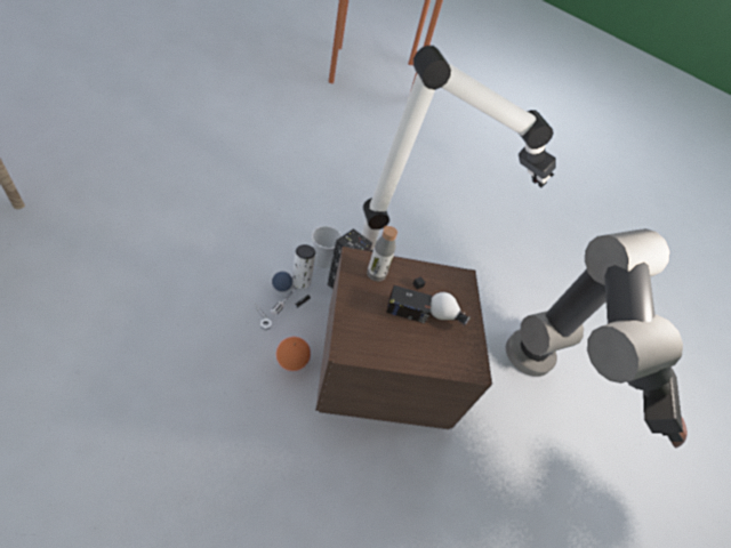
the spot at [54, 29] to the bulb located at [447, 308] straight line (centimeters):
208.0
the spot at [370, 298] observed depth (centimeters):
94.0
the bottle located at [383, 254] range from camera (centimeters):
90.7
